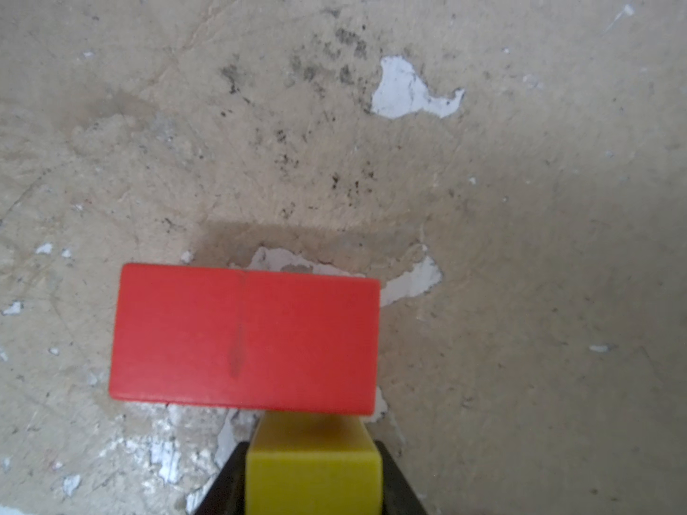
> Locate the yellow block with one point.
(313,499)
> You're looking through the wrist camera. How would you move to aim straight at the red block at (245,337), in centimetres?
left: 1.4 cm, up: 4.4 cm
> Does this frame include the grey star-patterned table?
nope
